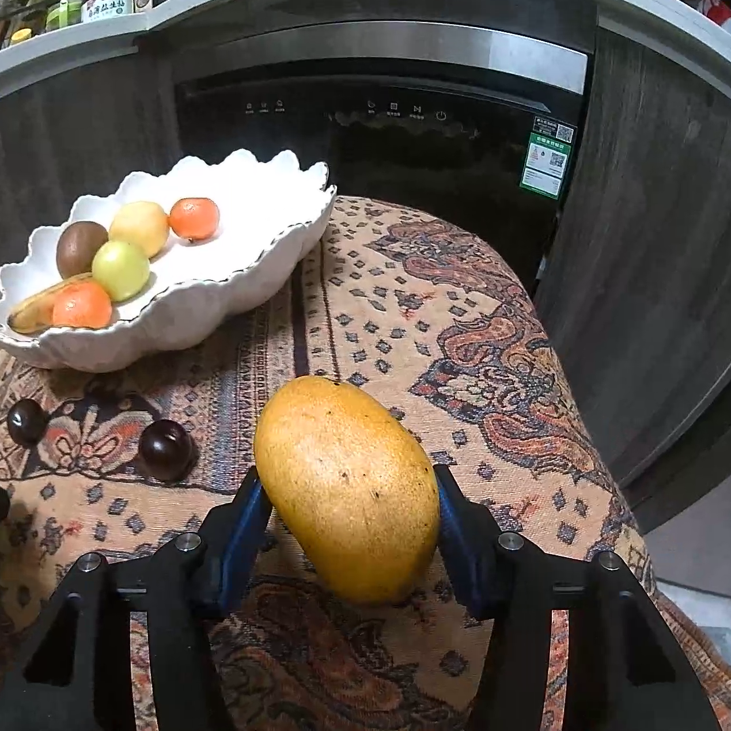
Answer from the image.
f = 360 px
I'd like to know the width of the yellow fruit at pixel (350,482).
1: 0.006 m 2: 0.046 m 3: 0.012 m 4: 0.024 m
2
